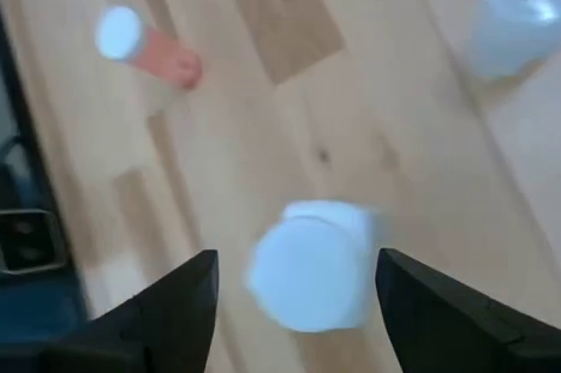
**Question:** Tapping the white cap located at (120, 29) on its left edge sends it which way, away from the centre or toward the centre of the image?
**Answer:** toward the centre

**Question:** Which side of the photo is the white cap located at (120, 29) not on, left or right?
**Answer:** right

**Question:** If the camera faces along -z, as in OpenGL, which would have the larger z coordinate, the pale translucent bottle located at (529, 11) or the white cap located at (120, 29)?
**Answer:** the pale translucent bottle

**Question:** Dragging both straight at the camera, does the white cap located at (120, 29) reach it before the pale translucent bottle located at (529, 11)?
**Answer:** no

